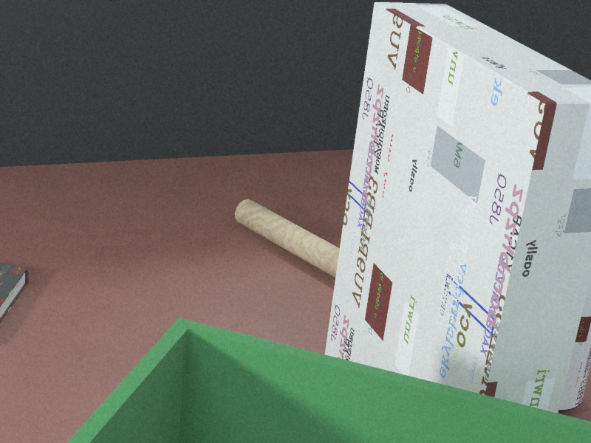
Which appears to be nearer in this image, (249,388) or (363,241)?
(249,388)

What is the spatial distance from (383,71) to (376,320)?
163 millimetres

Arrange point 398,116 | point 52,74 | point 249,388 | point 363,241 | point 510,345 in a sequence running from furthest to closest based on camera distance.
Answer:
point 52,74
point 363,241
point 398,116
point 510,345
point 249,388

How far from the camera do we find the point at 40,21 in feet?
3.660

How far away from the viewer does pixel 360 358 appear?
77.3 cm

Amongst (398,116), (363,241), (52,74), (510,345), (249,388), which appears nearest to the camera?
(249,388)

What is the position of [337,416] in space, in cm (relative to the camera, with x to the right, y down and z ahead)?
(2.0, 9.4, 54.5)

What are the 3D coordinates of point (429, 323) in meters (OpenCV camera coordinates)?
(0.080, 0.061, 0.680)

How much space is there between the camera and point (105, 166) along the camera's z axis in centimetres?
119.4

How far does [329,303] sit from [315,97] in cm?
38.1

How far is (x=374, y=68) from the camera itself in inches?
28.81

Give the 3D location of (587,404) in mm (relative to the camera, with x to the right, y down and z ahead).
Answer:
(222, 139, 860)

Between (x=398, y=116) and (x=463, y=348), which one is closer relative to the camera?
(x=463, y=348)

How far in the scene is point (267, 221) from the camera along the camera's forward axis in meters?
1.056

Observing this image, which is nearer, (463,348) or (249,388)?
(249,388)

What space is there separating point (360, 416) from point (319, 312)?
0.406m

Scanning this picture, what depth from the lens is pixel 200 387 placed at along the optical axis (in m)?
0.562

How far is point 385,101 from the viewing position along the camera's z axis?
719 mm

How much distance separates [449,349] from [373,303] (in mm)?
102

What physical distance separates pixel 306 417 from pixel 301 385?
0.018 meters

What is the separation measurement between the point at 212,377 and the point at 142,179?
0.638m

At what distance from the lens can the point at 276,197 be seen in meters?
1.168

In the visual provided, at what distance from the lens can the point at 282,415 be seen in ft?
1.816
